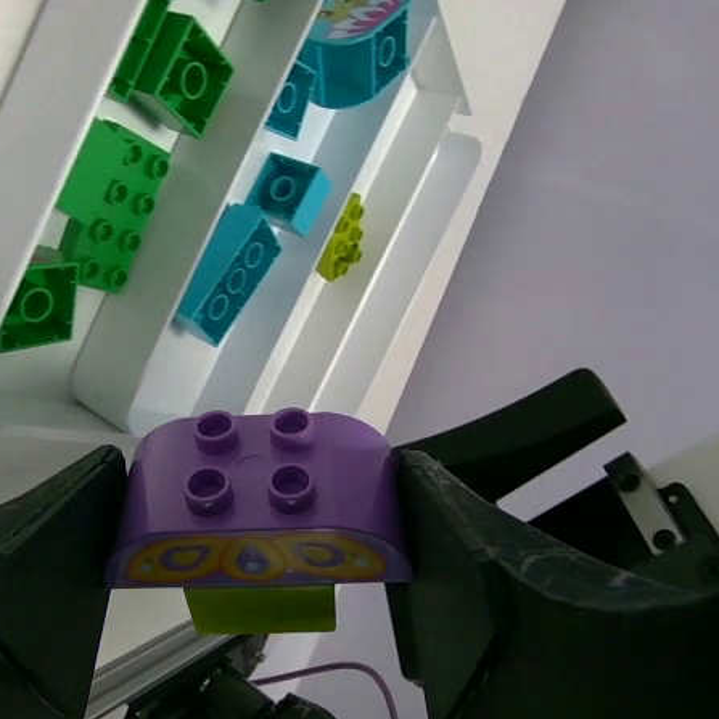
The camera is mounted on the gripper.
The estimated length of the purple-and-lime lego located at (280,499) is 54 millimeters.
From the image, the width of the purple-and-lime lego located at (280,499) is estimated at 35 millimeters.
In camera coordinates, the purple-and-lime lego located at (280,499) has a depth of 115 millimeters.
